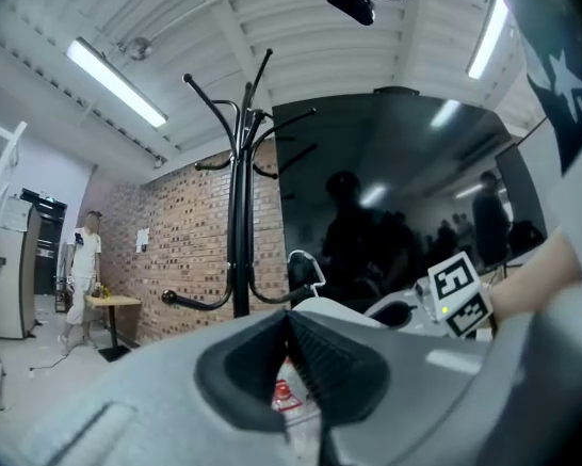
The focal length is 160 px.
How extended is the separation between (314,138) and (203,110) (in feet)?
5.669

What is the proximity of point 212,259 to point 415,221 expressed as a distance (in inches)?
55.13

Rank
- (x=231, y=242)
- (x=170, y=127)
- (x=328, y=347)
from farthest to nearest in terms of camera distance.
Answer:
(x=170, y=127), (x=231, y=242), (x=328, y=347)

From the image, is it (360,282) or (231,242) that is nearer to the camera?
(231,242)

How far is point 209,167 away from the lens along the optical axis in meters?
0.350

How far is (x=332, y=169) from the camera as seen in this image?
1.384 ft

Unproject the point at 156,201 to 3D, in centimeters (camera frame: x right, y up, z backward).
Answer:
(-170.5, 41.2, -162.3)

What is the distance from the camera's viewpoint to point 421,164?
14.42 inches

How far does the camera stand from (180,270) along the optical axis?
1.339 m

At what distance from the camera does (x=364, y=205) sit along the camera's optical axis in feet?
1.277

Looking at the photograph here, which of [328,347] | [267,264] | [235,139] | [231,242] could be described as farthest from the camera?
[267,264]

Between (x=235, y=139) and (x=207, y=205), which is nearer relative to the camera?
(x=235, y=139)

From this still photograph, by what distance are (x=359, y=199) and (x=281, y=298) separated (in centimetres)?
30.1

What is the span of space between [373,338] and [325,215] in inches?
13.97

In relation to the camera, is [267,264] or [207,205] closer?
[267,264]

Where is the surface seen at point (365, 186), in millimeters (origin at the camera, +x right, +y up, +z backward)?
(195, 122, -397)

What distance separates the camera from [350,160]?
41.6 cm

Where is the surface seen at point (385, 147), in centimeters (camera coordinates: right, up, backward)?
(27.5, 24.3, -40.0)

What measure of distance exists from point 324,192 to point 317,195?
0.022 m

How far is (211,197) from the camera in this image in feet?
4.730

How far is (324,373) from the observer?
67 millimetres

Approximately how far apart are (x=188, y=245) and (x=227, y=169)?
868 mm

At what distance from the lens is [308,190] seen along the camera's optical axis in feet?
1.387
